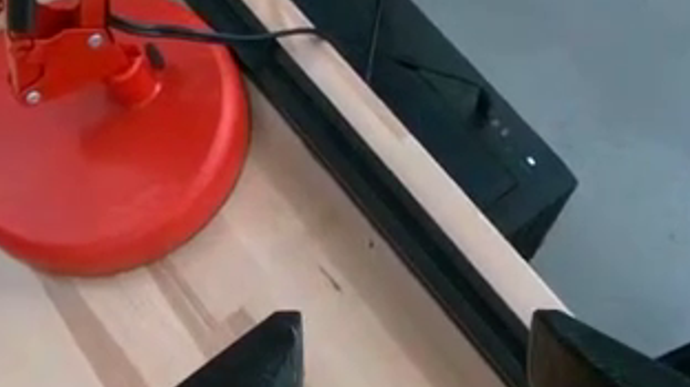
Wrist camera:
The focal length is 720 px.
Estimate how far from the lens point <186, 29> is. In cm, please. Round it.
33 centimetres.
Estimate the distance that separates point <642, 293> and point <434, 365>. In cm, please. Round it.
97 centimetres.
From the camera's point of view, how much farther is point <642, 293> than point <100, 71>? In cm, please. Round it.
84 centimetres.
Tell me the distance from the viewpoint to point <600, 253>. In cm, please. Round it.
119 centimetres.
